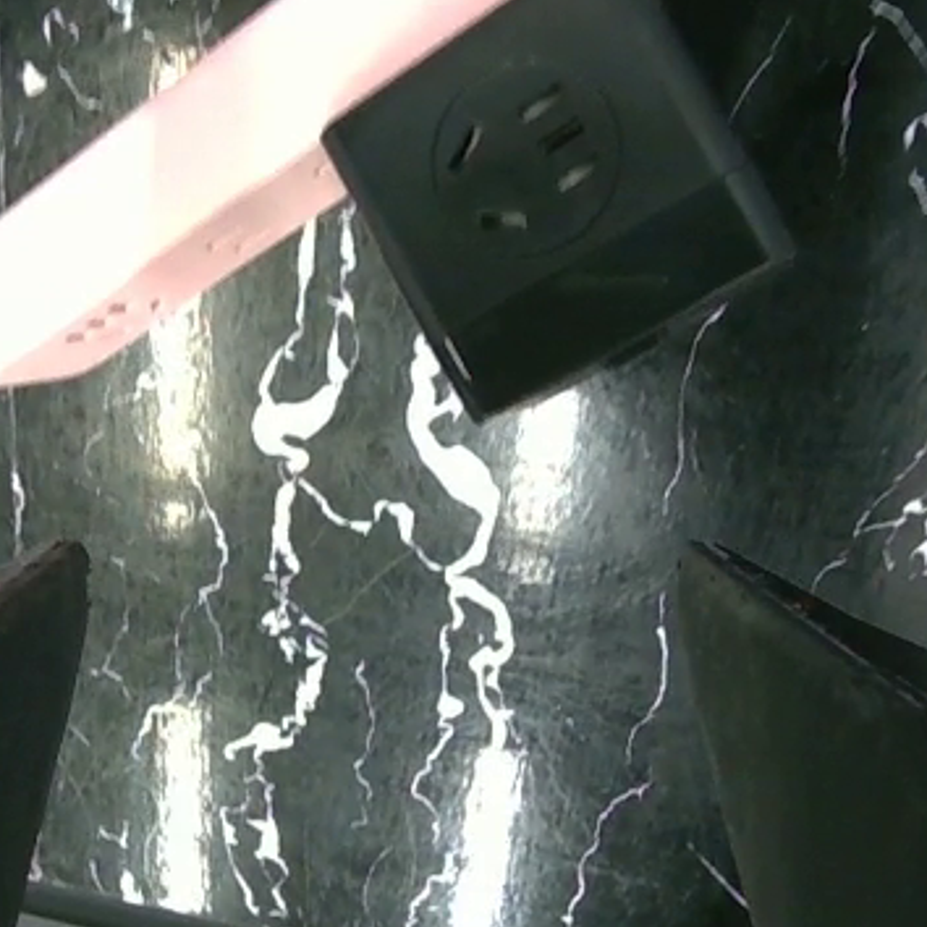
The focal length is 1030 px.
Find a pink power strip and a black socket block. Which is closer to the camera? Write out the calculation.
Pink power strip: pixel (213, 168), depth ~ 19.3 cm
Black socket block: pixel (551, 181), depth ~ 16.4 cm
Comparison: 16.4 < 19.3
Closer to the camera: black socket block
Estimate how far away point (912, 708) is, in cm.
8.6
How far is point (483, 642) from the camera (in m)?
0.276
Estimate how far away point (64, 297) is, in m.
0.209
